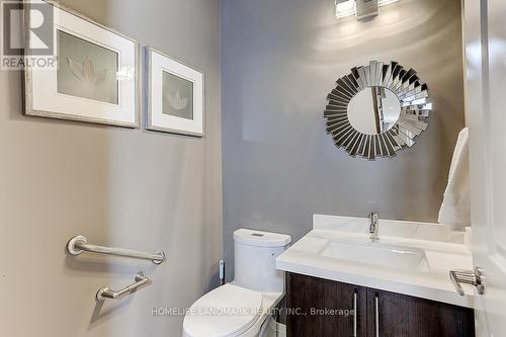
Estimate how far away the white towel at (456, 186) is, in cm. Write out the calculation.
Endpoints: (463, 128), (463, 229)
Physical span ≈ 38.0 cm
Apparent span = 229 - 128 = 101 px
Focal length ≈ 260 px
Depth = focal length · physical span / apparent span = 260 · 38.0 / 101 = 97.8 cm
